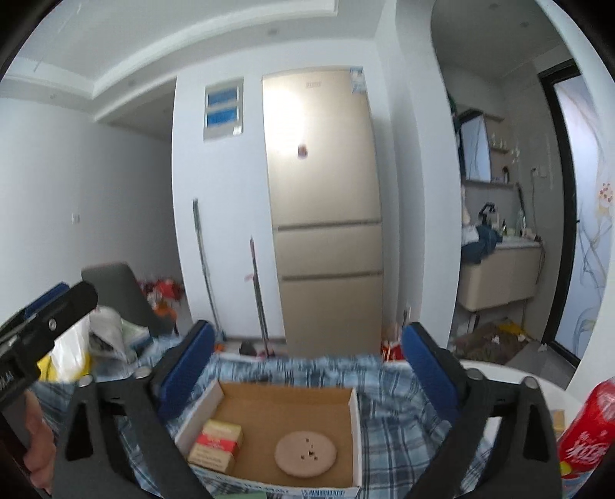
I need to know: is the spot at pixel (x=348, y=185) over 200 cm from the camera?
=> nope
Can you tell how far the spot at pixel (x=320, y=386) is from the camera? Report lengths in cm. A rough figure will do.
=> The camera is separated from the spot at pixel (x=320, y=386) by 38 cm.
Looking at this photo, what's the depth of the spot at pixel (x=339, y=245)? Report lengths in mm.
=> The estimated depth of the spot at pixel (x=339, y=245) from the camera is 1103 mm.
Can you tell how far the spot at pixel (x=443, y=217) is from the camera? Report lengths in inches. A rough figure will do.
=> Measured from the camera, the spot at pixel (x=443, y=217) is 43 in away.
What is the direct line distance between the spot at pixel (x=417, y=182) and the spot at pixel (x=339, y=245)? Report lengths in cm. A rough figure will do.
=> The real-world distance between the spot at pixel (x=417, y=182) and the spot at pixel (x=339, y=245) is approximately 58 cm.
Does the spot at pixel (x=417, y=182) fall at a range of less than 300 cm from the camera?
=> yep
